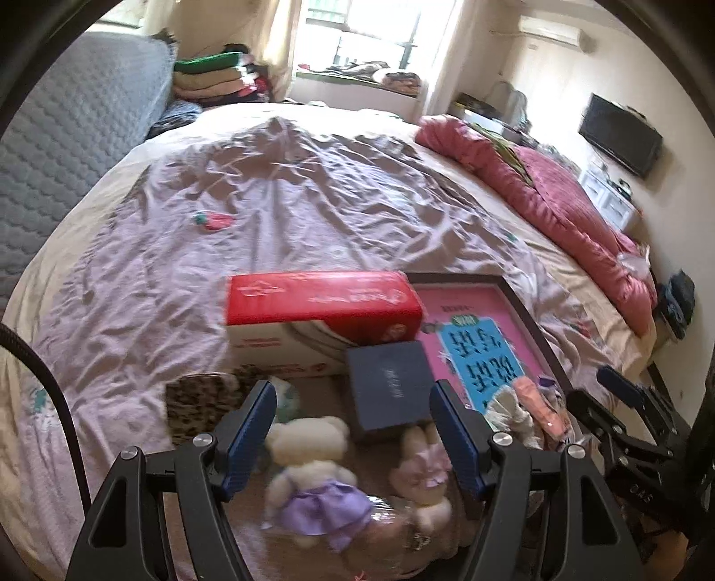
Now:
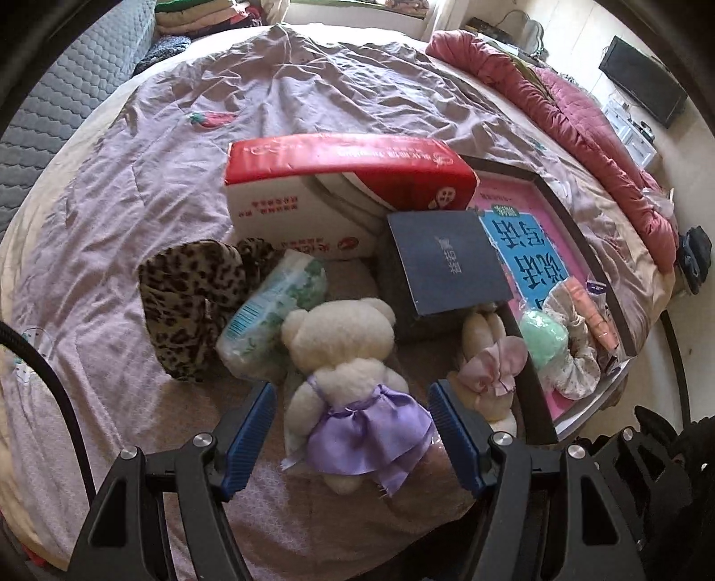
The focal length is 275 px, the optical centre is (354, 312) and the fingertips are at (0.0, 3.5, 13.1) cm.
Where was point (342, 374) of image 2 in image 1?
[304, 470]
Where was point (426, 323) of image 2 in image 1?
[372, 434]
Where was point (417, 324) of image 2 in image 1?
[366, 435]
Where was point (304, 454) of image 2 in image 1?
[278, 520]
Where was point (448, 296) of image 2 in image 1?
[388, 416]
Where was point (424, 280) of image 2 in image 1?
[370, 405]
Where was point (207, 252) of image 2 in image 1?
[215, 382]
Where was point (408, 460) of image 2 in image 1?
[350, 529]
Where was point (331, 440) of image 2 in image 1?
[297, 512]
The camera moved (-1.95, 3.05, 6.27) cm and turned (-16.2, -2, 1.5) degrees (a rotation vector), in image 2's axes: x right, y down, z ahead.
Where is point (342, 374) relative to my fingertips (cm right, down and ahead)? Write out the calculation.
Same point in image 1: (304, 470)
Lens distortion: too large to triangulate
Estimated depth ≈ 12.8 cm
Right of the camera = (x - centre x) × depth / focal length = (342 - 354) × 12.8 / 275 = -0.6 cm
Down from the camera = (y - centre y) × depth / focal length = (374 - 312) × 12.8 / 275 = 2.9 cm
Offset = (right, down, depth) - fingertips = (-0.6, 2.9, 12.8) - (0.0, 3.5, 13.1) = (-0.6, -0.6, -0.3) cm
Would the fingertips close on that exact spot? yes
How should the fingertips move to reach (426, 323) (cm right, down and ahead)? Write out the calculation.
Same point in image 1: (372, 434)
Lens distortion: small
With the camera's turn undone = (372, 434) rotated by (16.2, 2, -1.5) degrees = (382, 349)
Parallax in x = 382 - 426 = -44 px
Pixels from centre = 382 - 354 = 28 px
Depth = (focal length × move right - pixels from centre × move ahead) / parallax = (275 × (-1.95) - 28 × 6.27) / (-44) = (-536.25 - 175.56) / (-44) = -711.81 / (-44) = 16.2 cm
Right of the camera = (x - centre x) × depth / focal length = (426 - 354) × 16.2 / 275 = 4.2 cm
Down from the camera = (y - centre y) × depth / focal length = (323 - 312) × 16.2 / 275 = 0.6 cm
Offset = (right, down, depth) - fingertips = (4.2, 0.6, 16.2) - (0.0, 3.5, 13.1) = (4.2, -2.9, 3.1) cm
Would the fingertips close on that exact spot? no
